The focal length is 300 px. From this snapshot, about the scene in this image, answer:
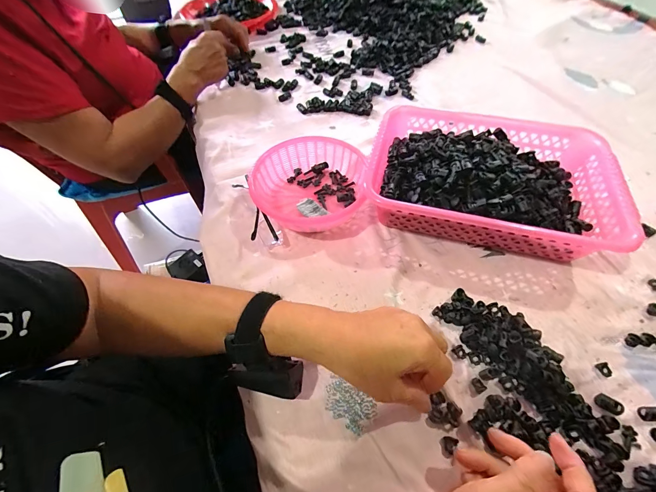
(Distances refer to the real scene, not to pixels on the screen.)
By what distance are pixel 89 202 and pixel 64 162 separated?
133mm

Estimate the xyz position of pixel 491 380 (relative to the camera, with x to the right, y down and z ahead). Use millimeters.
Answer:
(169, 139, 315)

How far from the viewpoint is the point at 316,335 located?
251 mm

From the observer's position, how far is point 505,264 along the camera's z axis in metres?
0.39

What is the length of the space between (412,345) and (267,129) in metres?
0.47

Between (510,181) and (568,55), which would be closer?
(510,181)

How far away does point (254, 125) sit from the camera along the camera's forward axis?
1.859 feet

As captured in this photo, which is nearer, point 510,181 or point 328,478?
point 328,478

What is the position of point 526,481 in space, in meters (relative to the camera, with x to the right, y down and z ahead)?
(0.138, 0.164, 0.211)

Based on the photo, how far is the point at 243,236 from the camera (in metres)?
0.42

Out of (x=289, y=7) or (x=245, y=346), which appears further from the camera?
(x=289, y=7)

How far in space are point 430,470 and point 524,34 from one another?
3.207 ft

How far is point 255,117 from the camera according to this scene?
0.58m

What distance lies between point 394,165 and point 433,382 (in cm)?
27.5

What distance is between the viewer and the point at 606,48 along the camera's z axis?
0.72m

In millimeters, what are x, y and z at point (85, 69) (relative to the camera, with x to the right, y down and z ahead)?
(-421, -308, 529)

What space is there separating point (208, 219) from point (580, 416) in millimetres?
500

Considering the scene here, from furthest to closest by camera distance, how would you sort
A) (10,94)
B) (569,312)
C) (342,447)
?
(10,94) > (569,312) > (342,447)

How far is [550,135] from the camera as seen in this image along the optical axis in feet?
1.46

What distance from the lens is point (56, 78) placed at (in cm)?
47.4

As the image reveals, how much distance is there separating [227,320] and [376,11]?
838mm

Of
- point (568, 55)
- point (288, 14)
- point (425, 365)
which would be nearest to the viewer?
point (425, 365)

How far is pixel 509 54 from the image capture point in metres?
0.72
